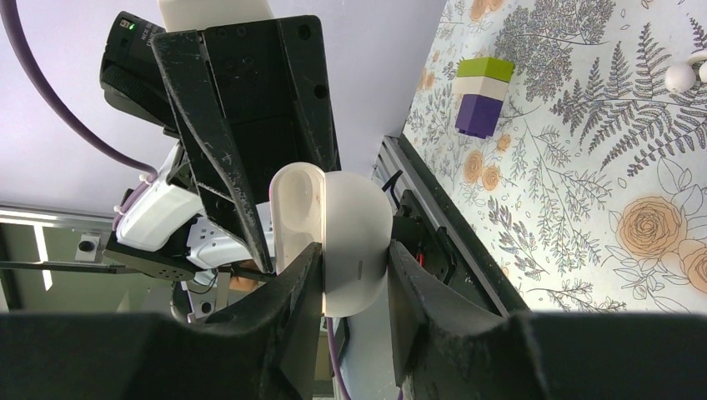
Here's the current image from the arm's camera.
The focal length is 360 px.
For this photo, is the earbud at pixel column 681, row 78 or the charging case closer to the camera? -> The charging case.
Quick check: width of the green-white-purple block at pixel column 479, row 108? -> About 42 millimeters.
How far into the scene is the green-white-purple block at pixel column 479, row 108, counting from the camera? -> About 385 millimeters.
